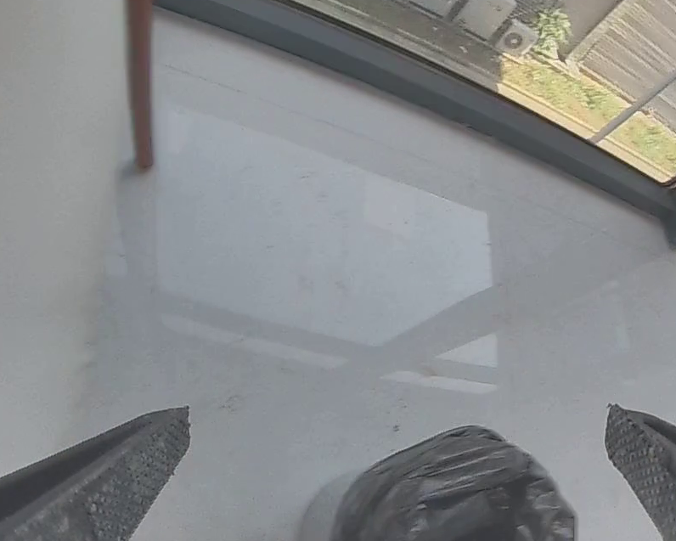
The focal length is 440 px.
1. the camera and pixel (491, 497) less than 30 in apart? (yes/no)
Yes.
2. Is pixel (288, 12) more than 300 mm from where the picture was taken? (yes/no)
Yes.
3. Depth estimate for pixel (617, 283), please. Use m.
Looks like 0.948 m.
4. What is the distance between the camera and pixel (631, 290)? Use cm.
Somewhere near 96.4 cm.
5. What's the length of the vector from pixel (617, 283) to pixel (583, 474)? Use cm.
About 47.2 cm.
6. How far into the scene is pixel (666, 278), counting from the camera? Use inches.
Depth: 41.2 in.
